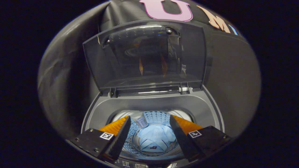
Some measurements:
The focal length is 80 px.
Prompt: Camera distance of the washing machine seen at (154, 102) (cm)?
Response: About 19.5 centimetres.

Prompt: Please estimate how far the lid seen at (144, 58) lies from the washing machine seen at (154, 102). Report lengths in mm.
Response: About 128 millimetres.

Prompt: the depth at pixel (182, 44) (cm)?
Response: About 13.8 centimetres.

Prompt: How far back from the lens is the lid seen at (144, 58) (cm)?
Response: About 16.3 centimetres.

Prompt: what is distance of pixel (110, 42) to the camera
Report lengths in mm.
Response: About 132 millimetres.

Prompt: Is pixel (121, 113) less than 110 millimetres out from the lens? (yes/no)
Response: No.

